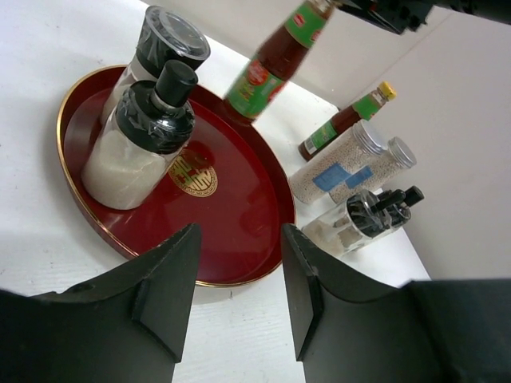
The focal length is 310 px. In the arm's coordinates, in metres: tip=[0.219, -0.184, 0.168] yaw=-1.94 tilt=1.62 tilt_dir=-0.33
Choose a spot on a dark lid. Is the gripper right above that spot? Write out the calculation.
Dark lid: at (178, 79)
Spot straight below the gripper: (118, 326)
Offset right in the image: about -0.047 m (measured parallel to the ground, though from here the point appears right of the landing spot)
Offset up in the image: about 0.111 m
Image right, in the arm's axes = (cos(yaw), sin(yaw)) = (cos(-1.94), sin(-1.94)) = (-0.361, -0.933)
Image up, in the arm's axes = (-sin(yaw), cos(yaw)) = (0.933, -0.361)
Move = offset right * image right + offset up * image up = -0.047 * (-0.361, -0.933) + 0.111 * (0.933, -0.361) = (0.121, 0.004) m
Target = tip + move = (0.219, -0.184) + (0.121, 0.004) = (0.340, -0.180) m
Length of the move = sqrt(0.121^2 + 0.004^2) = 0.121 m
Lined up (within 0.02 m)? 0.121 >= 0.02, so no
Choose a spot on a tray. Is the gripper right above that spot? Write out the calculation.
Tray: at (226, 185)
Spot straight below the gripper: (118, 326)
Offset right in the image: about 0.084 m
Offset up in the image: about 0.199 m
Image right, in the arm's axes = (cos(yaw), sin(yaw)) = (cos(-1.94), sin(-1.94)) = (-0.361, -0.933)
Image up, in the arm's axes = (-sin(yaw), cos(yaw)) = (0.933, -0.361)
Move = offset right * image right + offset up * image up = 0.084 * (-0.361, -0.933) + 0.199 * (0.933, -0.361) = (0.155, -0.150) m
Target = tip + move = (0.219, -0.184) + (0.155, -0.150) = (0.374, -0.334) m
Length of the move = sqrt(0.155^2 + (-0.150)^2) = 0.216 m
Lined up (within 0.02 m)? 0.216 >= 0.02, so no
